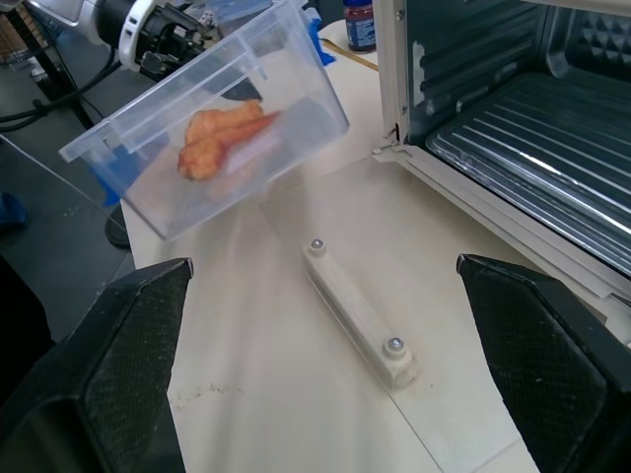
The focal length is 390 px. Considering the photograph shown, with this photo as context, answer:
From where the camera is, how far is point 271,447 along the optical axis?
23.8 centimetres

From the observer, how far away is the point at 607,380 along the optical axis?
0.056 meters

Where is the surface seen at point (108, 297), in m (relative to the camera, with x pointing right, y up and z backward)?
(-0.038, -0.012, -0.073)

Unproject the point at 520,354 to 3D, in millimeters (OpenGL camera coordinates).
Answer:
(41, -23, -75)

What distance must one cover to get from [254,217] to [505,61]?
0.932ft

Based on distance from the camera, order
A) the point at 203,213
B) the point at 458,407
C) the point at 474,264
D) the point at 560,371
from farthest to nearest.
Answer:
the point at 203,213 > the point at 458,407 > the point at 474,264 > the point at 560,371

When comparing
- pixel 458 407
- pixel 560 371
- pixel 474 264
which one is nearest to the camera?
pixel 560 371

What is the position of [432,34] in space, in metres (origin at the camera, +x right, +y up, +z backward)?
(0.100, 0.162, -0.317)

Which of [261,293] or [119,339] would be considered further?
[261,293]

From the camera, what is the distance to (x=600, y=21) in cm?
33.9

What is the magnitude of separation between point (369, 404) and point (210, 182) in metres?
0.209

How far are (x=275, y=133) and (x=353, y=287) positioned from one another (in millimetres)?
139

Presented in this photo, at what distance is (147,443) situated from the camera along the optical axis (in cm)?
7.3

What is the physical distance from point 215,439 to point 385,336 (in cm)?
12.8

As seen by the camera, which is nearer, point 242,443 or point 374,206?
point 242,443

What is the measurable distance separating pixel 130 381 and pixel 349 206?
12.61 inches

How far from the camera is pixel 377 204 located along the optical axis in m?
0.368

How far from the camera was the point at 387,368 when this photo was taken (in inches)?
9.64

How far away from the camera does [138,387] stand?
2.74 inches

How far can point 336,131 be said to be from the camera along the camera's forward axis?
1.050 feet

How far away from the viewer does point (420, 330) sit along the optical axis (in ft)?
0.880

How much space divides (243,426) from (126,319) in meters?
0.214
